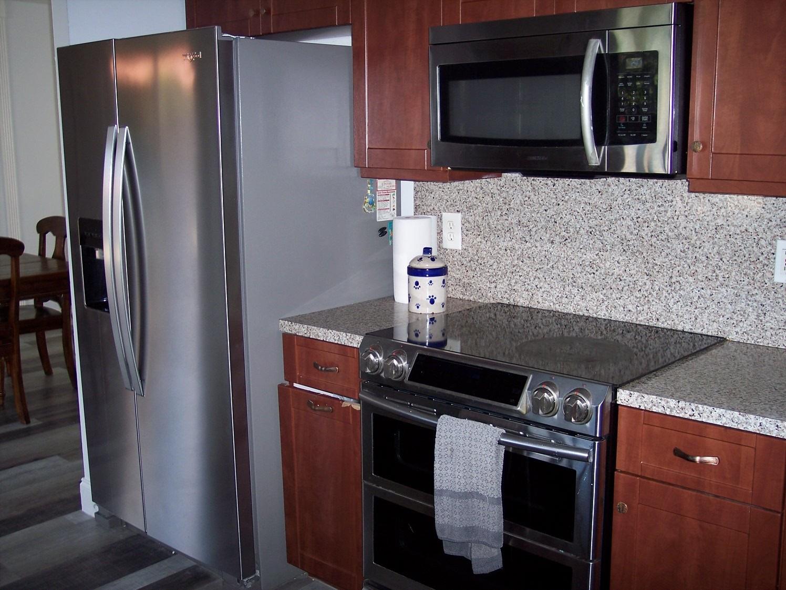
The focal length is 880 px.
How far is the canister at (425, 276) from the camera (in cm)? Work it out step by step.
Endpoints: (427, 246), (427, 314)
Physical size: about 21.1 cm
Size in pixels = 314 - 246 = 68 px
Depth = focal length * physical size / size in pixels = 880 * 21.1 / 68 = 273.1 cm
